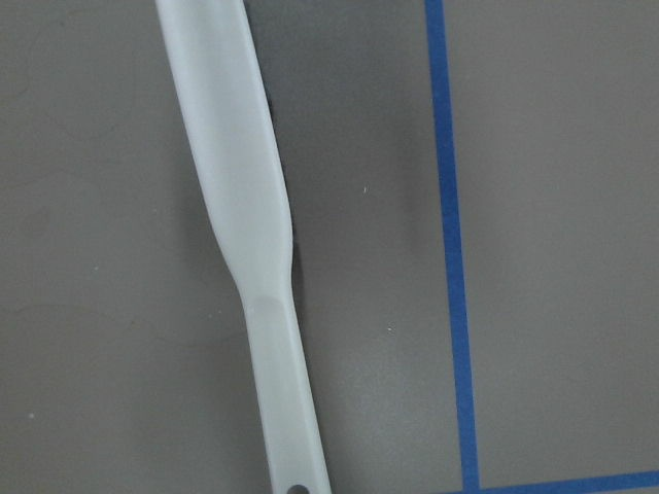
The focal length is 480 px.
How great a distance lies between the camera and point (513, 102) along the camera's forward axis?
10.45 inches

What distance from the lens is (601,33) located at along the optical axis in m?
0.262

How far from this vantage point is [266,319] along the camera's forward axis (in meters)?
0.223

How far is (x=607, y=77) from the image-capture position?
0.264m

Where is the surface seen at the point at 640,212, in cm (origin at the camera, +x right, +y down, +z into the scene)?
(17.7, -1.9, 27.2)

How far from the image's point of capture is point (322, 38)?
10.31 inches

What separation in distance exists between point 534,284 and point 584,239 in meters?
0.038

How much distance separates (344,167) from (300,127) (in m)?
0.033

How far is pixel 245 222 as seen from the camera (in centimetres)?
21.8

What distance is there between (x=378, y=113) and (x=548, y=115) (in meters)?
0.095

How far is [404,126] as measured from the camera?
10.49 inches

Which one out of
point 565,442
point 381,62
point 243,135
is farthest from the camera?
point 565,442

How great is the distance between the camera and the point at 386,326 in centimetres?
27.8

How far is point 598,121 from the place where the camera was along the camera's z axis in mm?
267

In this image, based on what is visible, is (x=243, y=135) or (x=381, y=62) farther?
(x=381, y=62)

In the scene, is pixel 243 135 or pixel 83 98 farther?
pixel 83 98

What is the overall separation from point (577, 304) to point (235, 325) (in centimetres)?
19.9

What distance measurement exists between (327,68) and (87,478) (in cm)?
28.1

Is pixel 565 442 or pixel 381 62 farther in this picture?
pixel 565 442

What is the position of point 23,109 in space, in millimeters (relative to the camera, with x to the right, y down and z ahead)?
(-172, -76, 265)

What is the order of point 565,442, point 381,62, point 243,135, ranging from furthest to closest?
point 565,442 → point 381,62 → point 243,135

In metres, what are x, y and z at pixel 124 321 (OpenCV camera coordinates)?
(-0.120, 0.044, 0.278)

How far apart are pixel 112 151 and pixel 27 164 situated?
0.049 meters
